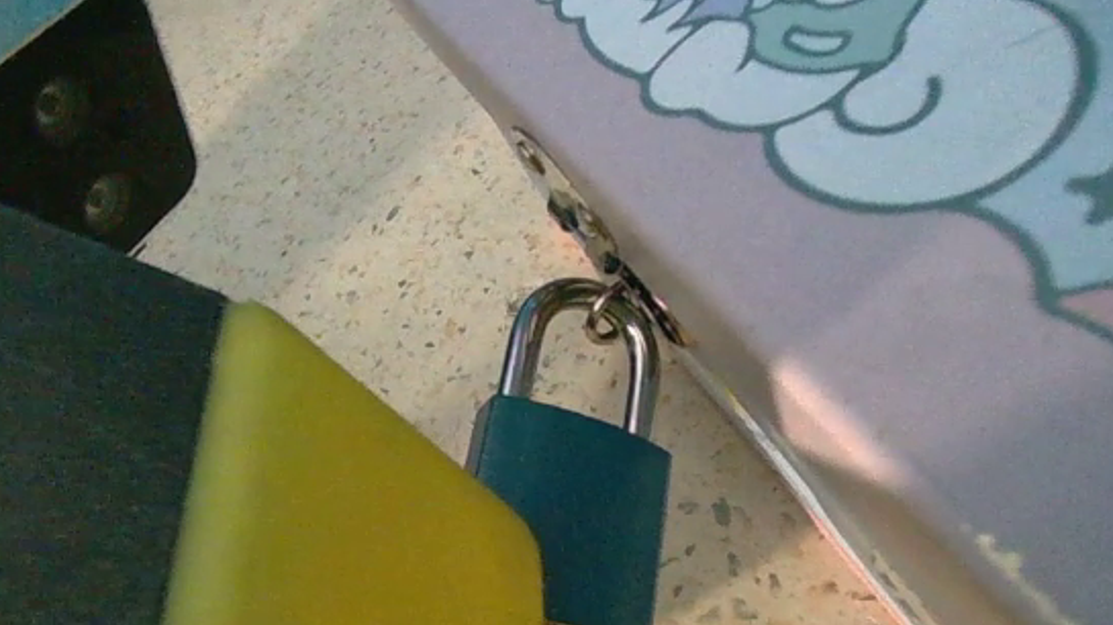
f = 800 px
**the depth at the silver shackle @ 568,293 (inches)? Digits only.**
4.3

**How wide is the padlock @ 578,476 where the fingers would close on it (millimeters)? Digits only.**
24

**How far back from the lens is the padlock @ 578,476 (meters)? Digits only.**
0.089

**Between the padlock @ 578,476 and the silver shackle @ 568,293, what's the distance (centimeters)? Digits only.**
3.2

